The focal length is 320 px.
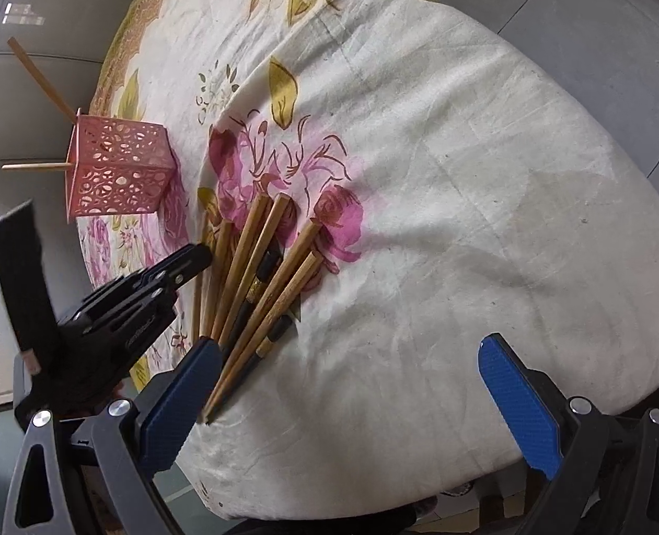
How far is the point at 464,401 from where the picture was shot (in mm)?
137

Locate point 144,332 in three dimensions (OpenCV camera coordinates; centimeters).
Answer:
(-9.6, 3.4, 14.6)

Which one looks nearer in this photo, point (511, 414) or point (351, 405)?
point (511, 414)

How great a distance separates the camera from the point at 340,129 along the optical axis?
0.16m

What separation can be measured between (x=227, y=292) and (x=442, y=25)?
0.717ft

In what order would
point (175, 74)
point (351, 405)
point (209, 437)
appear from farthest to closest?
point (209, 437), point (175, 74), point (351, 405)

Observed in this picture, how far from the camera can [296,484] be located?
227 millimetres

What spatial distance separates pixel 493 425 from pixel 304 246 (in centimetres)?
14.0

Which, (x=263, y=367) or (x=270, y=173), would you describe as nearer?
(x=270, y=173)

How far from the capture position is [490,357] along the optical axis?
0.338 feet

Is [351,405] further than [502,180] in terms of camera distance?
Yes

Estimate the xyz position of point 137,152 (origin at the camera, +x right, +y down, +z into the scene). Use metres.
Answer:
(-0.177, -0.101, 0.243)

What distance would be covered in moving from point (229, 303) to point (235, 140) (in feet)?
0.39

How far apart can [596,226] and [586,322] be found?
0.04m

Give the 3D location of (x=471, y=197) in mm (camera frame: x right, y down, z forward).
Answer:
(60, -29, 125)

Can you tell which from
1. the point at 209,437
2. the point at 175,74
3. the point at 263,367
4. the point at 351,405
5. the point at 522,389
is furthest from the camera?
the point at 209,437

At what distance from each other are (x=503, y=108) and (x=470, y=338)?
0.10 metres

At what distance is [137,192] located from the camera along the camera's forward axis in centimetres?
26.4

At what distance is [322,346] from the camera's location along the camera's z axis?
18.7cm

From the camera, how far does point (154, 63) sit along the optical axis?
297mm

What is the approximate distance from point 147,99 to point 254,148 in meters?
0.24

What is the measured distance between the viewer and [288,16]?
16.9 centimetres

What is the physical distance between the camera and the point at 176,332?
30.6 cm
